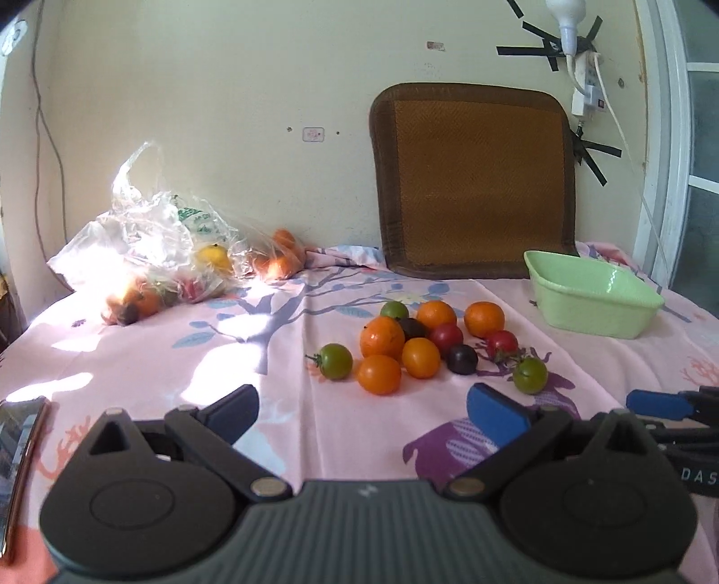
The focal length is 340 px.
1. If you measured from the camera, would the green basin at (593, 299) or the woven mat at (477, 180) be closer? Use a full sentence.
Measured from the camera, the closer of the green basin at (593, 299) and the woven mat at (477, 180) is the green basin.
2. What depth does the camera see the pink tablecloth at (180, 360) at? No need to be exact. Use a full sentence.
The distance from the camera to the pink tablecloth at (180, 360) is 26 centimetres.
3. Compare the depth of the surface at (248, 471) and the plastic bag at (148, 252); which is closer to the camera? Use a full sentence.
In the comparison between the surface at (248, 471) and the plastic bag at (148, 252), the closer to the camera is the surface at (248, 471).
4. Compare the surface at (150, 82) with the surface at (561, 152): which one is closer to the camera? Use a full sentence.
Between the surface at (150, 82) and the surface at (561, 152), the one closer to the camera is the surface at (150, 82).
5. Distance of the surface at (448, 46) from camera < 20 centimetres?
No.
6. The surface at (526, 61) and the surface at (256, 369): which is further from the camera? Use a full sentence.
Between the surface at (256, 369) and the surface at (526, 61), the one that lies farther from the camera is the surface at (526, 61).
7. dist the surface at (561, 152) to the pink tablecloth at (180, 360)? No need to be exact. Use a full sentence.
Measured point to point, the surface at (561, 152) and the pink tablecloth at (180, 360) are 66 centimetres apart.
